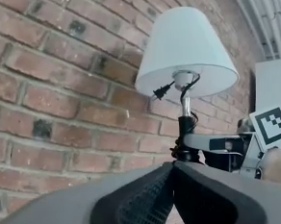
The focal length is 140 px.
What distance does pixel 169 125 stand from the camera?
1.591 feet

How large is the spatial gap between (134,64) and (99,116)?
0.170 meters

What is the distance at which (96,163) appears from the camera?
13.87 inches

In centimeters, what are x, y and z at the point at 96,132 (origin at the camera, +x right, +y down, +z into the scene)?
(-10.4, 4.9, 34.9)

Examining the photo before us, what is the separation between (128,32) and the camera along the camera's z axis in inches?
14.82

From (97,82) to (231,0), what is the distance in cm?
134.7

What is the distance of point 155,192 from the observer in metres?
0.089

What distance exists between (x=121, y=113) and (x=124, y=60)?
0.144 m

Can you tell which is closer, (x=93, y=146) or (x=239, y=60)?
(x=93, y=146)

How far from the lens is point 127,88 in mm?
390

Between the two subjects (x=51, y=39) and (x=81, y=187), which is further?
(x=51, y=39)

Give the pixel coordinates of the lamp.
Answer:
[186, 60]

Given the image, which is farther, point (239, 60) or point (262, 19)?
point (262, 19)

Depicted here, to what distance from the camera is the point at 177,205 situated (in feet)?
0.340

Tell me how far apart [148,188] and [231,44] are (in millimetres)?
1077

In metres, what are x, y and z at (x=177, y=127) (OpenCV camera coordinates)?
(0.130, 0.057, 0.509)

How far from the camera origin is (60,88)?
0.975ft

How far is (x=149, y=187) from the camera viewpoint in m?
0.083
